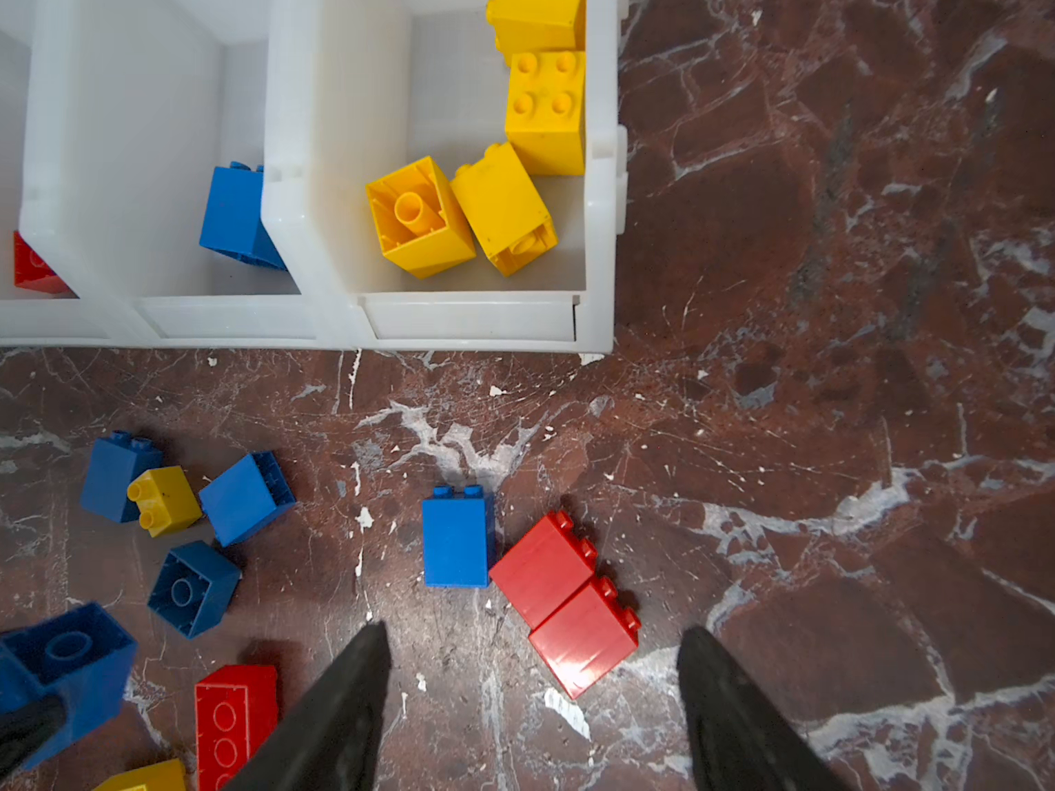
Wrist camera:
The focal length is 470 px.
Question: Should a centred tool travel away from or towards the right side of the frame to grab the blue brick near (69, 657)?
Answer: Away from

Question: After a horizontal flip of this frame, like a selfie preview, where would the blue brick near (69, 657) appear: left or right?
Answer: Right

